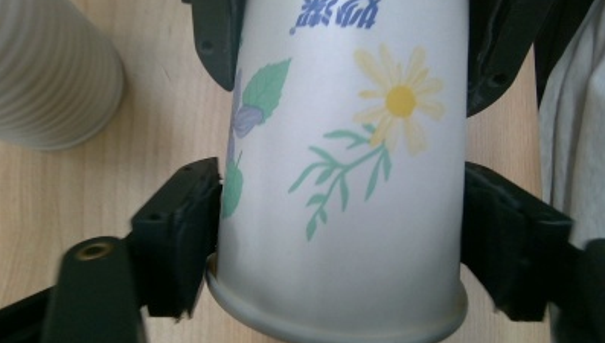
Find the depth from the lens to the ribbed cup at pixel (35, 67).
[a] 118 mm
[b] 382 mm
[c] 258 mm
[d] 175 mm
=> a
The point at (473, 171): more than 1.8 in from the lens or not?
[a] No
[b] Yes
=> b
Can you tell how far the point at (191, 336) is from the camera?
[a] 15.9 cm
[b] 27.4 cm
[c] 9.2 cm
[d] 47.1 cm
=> a
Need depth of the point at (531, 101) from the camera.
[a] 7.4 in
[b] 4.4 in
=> a
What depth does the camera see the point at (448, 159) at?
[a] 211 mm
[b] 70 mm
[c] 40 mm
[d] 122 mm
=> b
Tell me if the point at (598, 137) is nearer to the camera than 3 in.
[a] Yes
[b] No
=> b
